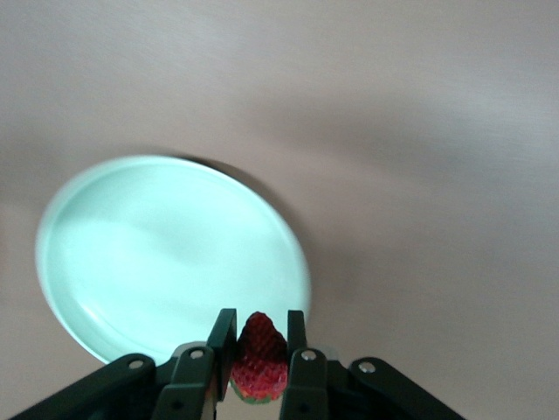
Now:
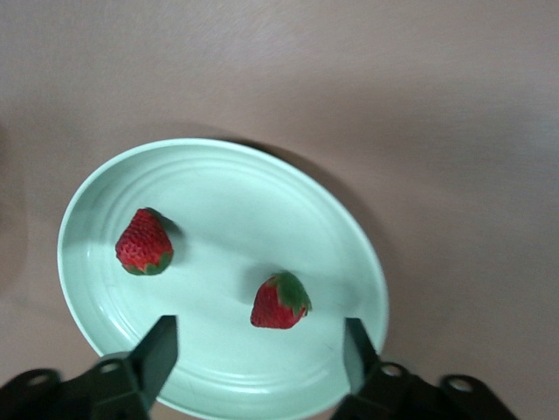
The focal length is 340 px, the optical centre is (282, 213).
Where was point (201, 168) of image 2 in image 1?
[155, 175]
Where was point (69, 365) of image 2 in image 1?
[50, 362]
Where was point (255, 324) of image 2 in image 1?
moved
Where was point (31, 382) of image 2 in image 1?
on the gripper
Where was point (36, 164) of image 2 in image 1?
[11, 183]
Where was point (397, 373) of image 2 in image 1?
on the gripper
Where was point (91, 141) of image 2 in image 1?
[60, 160]
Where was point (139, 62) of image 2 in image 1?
[98, 95]
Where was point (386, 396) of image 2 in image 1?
on the gripper
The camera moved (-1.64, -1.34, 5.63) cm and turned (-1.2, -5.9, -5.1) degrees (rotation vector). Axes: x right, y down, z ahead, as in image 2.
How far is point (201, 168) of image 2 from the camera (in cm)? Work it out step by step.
In image 1: (155, 175)
Lens distortion: small
Without the rotation = (155, 175) rotated by (1.2, 5.9, 5.1) degrees = (197, 160)
Shift in y = 160 - 168 = -8 px, too small to triangulate
Estimated depth ~ 18.6 cm
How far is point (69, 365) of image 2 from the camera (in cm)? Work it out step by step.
In image 1: (50, 362)
Lens distortion: small
Without the rotation = (50, 362) rotated by (1.2, 5.9, 5.1) degrees = (89, 326)
Shift in y = 326 - 365 = -39 px
Pixels from centre = 326 - 213 = 113 px
Depth = (focal length * move down - pixels from centre * move ahead) / shift = (340 * (-1.34) - 113 * 5.63) / (-39) = (-455.6 - 636.19) / (-39) = -1091.79 / (-39) = 28.0 cm
